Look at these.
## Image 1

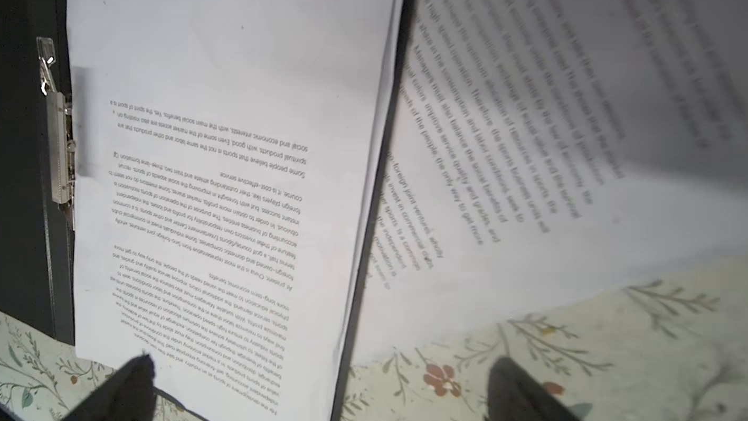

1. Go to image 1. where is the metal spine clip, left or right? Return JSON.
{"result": "left"}
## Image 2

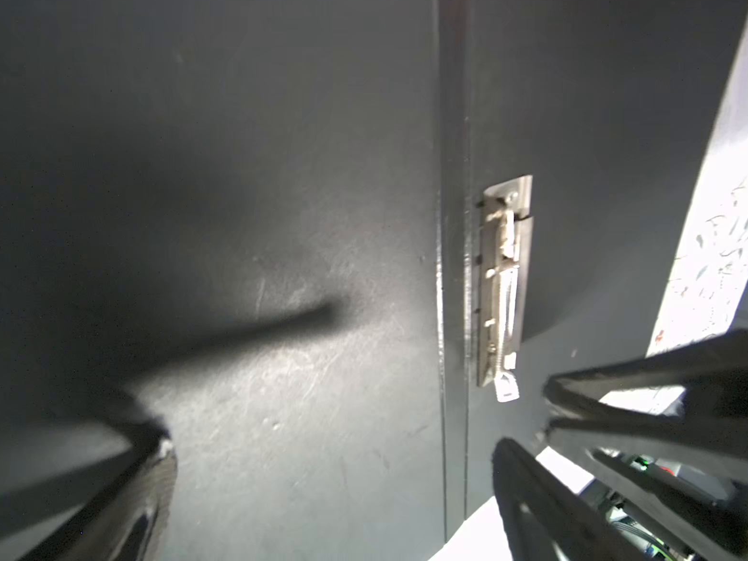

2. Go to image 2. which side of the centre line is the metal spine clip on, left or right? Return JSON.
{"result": "right"}
